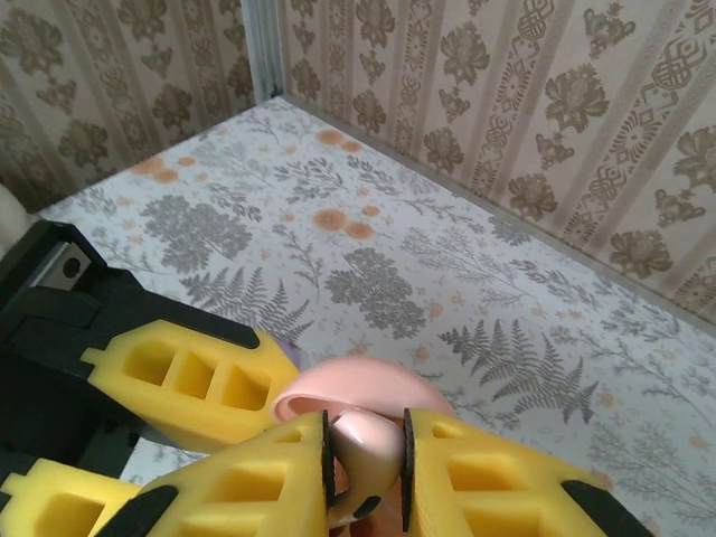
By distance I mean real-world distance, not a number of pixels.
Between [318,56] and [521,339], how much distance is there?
53.0cm

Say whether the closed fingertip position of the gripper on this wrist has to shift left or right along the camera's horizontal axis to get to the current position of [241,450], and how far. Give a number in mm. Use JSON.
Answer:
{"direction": "left", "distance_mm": 21}

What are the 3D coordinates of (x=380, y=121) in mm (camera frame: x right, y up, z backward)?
(31, 228, -677)

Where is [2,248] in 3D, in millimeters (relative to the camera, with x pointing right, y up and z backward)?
(-388, 21, -467)

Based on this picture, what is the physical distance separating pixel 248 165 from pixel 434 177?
267 mm

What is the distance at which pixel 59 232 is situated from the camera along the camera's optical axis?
0.126m

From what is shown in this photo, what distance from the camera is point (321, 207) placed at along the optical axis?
570mm

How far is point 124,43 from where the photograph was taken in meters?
0.582

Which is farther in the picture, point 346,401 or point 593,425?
point 593,425

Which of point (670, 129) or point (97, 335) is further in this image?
point (670, 129)

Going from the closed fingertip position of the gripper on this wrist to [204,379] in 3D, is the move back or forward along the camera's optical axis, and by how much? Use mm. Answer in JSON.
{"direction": "forward", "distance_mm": 18}

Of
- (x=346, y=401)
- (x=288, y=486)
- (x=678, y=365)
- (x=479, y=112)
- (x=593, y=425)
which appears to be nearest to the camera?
(x=288, y=486)

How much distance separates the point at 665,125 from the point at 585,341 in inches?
8.94

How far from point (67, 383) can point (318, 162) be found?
55.5 cm

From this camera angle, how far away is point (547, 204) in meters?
0.558

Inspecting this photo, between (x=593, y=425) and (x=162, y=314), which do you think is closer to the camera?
(x=162, y=314)

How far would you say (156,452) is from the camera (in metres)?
0.368

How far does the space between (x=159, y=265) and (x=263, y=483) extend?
479 millimetres

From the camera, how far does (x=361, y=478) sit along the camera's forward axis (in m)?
0.087

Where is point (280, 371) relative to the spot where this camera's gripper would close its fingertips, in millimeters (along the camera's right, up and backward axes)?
(-22, 9, -18)

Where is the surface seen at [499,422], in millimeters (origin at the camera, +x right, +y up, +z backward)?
(126, -141, -397)

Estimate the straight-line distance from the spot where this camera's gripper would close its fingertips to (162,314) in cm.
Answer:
5.9

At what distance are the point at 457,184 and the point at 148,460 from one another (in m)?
0.504

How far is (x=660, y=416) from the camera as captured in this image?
1.328ft

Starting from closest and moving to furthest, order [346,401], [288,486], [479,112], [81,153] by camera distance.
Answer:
[288,486] → [346,401] → [479,112] → [81,153]

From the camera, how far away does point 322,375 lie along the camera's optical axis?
0.317ft

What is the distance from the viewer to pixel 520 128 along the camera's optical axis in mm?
526
